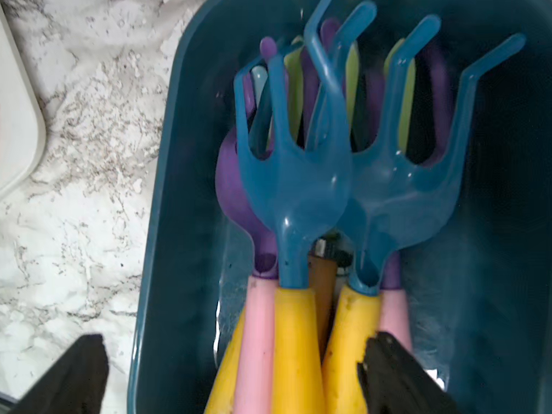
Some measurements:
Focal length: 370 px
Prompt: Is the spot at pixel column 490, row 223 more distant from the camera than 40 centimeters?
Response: nope

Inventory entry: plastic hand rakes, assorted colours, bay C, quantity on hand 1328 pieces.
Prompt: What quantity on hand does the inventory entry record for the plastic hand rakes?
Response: The entry records a quantity of 1328 pieces on hand.

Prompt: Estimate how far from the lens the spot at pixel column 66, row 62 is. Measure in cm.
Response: 27.6 centimeters

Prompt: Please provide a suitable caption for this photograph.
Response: Colourful pronged hand tools are gathered in a dark teal bin on a marbled surface.

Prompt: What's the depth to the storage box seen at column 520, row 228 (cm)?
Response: 16.7 centimeters

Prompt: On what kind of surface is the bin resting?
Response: The bin is resting on a white surface with a grey marbled pattern.

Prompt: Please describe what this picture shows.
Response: The picture shows a dark teal bin on a marbled surface, holding several fork-like tools with blue or purple prongs and yellow or pink handles, with dark gripper fingers visible at the lower edge.

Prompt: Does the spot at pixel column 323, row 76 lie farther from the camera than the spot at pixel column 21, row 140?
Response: nope

